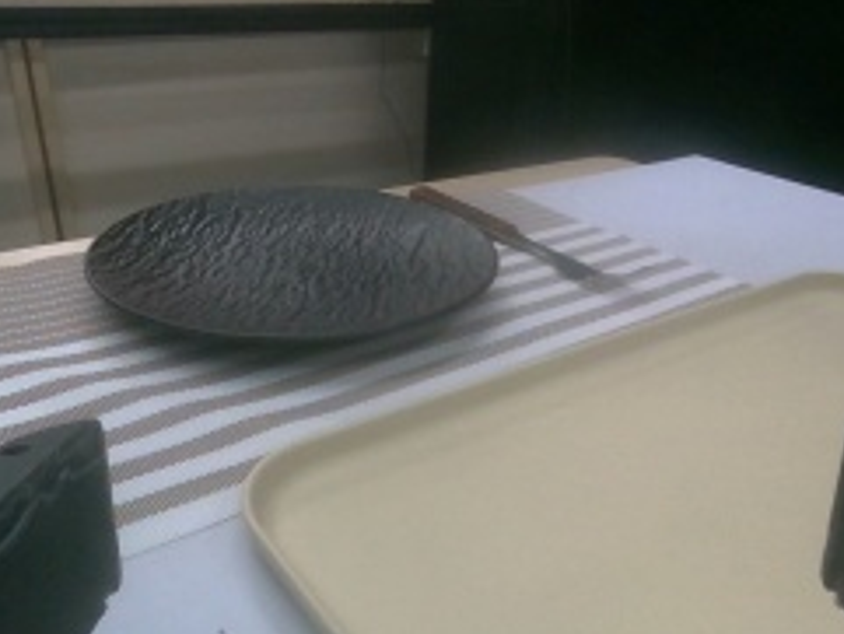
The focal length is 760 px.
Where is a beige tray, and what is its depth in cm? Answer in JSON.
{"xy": [544, 541], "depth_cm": 24.2}
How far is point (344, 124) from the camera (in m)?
1.748
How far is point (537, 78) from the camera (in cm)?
135.4
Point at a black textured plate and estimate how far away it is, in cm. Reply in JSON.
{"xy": [306, 264], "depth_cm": 41.5}
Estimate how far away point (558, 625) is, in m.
0.213
